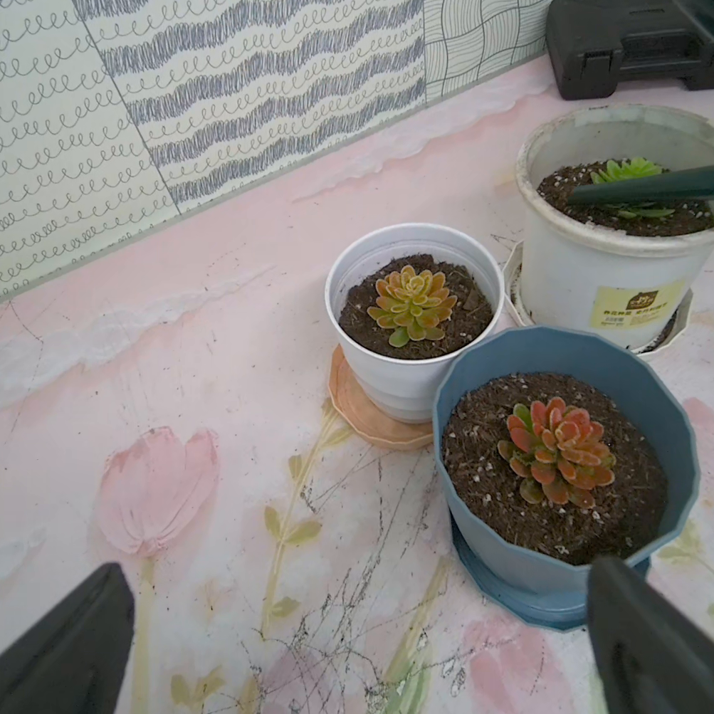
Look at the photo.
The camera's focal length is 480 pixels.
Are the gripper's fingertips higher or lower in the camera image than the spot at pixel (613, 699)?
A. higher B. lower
A.
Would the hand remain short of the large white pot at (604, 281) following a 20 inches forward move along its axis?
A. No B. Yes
A.
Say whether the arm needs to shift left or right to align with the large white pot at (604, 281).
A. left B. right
B.
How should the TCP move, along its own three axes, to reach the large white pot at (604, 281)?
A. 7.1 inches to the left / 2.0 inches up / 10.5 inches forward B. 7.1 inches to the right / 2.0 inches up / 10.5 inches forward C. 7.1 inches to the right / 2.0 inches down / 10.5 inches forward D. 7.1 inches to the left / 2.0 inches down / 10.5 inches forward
C.
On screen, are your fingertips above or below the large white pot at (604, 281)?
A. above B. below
B.
